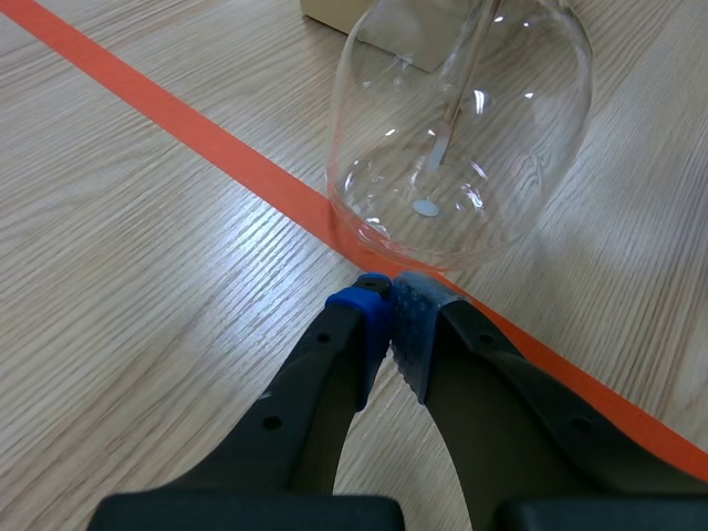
How far away from the viewer does the point at <603, 19> sit (cm)? Number only.
31.1
So how far away from us is the point at <672, 59> in this picture (cm)? Number only.
29.3
please estimate depth for the point at <314, 155>
Give it in cm. Number only.
21.4
What depth would a depth sensor at the camera report for the point at <547, 37> (cm)? Number only.
29.0
